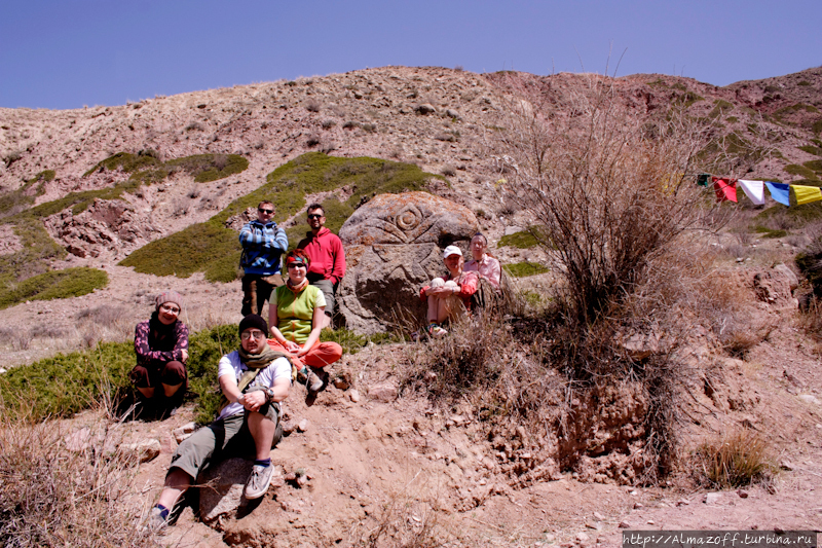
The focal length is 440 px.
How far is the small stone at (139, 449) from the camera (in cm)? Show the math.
Edges: (118, 454), (161, 446)
Physical size ≈ 33.0 cm
Size in pixels = √((161 − 118)² + (454 − 446)²) = 44 px
Depth = focal length × physical size ÷ size in pixels = 440 × 33.0 ÷ 44 = 330.0 cm
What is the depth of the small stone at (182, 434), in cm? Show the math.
Edges: (173, 436), (196, 425)
Physical size ≈ 20.7 cm
Size in pixels = √((196 − 173)² + (436 − 425)²) = 25 px
Depth = focal length × physical size ÷ size in pixels = 440 × 20.7 ÷ 25 = 364.3 cm
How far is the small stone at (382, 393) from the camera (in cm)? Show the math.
Edges: (367, 392), (397, 392)
Physical size ≈ 27.0 cm
Size in pixels = 397 − 367 = 30 px
Depth = focal length × physical size ÷ size in pixels = 440 × 27.0 ÷ 30 = 396.0 cm
